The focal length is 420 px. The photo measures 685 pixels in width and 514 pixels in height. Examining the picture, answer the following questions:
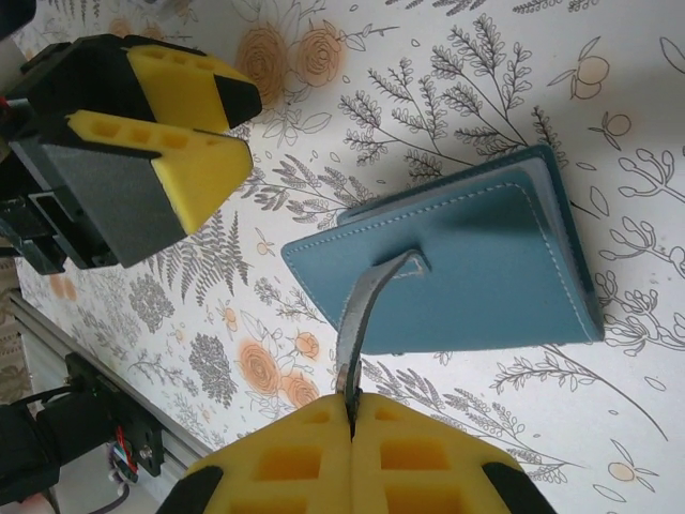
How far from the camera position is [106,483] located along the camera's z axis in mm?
567

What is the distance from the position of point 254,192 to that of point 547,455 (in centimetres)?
20.4

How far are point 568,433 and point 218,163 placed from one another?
18.0 centimetres

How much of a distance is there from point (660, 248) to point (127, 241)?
7.67 inches

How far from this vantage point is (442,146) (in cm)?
17.7

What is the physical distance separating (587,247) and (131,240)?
0.573ft

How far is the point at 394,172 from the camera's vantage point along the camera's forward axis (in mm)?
193

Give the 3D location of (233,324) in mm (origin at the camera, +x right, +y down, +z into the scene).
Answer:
(-80, 49, 299)

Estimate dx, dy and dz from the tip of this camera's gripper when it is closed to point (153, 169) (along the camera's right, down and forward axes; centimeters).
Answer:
(-6.8, -6.6, 5.2)

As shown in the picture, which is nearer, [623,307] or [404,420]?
[404,420]

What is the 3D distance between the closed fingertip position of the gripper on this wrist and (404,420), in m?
0.020

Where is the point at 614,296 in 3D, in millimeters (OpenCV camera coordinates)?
(98, 14, 151)

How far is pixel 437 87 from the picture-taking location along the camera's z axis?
0.172m

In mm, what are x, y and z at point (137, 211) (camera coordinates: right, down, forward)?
(-78, -17, 156)

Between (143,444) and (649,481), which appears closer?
(649,481)

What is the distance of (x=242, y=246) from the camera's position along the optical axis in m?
0.272

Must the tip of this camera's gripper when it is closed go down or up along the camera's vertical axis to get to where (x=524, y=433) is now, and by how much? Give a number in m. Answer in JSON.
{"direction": "down", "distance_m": 0.043}

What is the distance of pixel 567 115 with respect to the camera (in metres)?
0.147

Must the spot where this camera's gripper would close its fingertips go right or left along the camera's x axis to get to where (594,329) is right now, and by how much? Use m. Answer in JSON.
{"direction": "right", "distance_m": 0.081}

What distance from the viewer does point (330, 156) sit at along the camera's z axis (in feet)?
0.699

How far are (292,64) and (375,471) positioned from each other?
0.203 meters

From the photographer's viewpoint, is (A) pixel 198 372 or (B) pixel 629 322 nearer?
(B) pixel 629 322

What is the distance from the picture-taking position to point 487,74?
0.522 feet

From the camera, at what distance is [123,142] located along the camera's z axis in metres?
0.146

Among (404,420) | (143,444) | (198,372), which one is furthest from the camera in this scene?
(143,444)

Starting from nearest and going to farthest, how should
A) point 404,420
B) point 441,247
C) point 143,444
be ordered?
point 404,420
point 441,247
point 143,444

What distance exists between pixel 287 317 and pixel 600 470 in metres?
0.176
